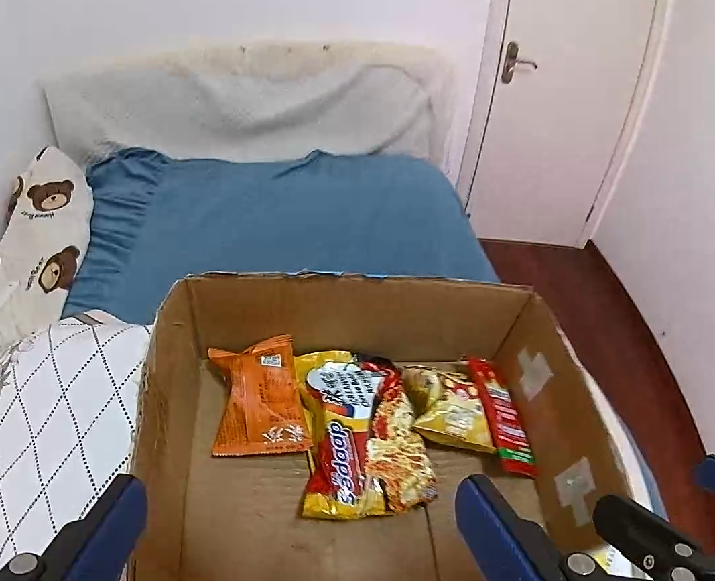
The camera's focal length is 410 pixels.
Tell me the distance between the blue bedsheet located at (283,220) and the white quilt located at (29,415). Answer in m. Answer in JSON. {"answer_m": 0.926}
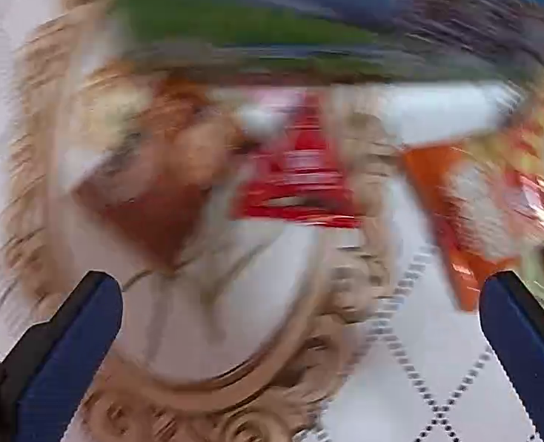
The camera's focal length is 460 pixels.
Tell me the distance between pixel (5,118) and the brown packet located at (155,196). Answer in m. Answer in JSON. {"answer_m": 0.110}
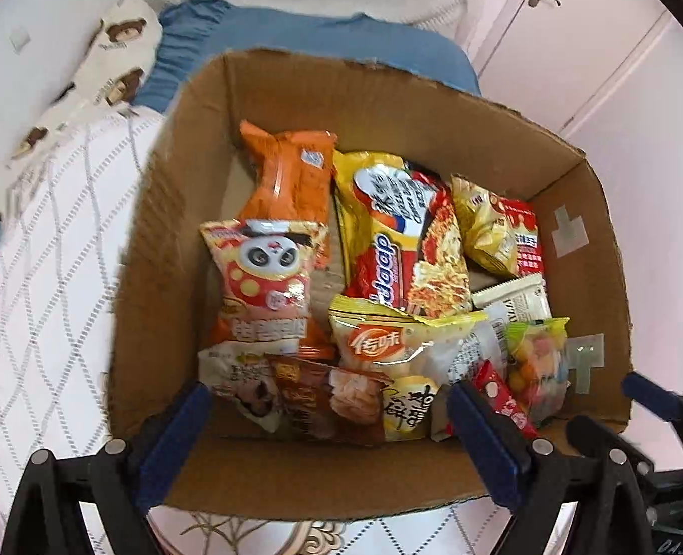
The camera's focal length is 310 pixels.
Tell me the distance between the cardboard box located at (164,233) and pixel (474,526). Answer in m. Answer in JSON. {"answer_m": 0.326}
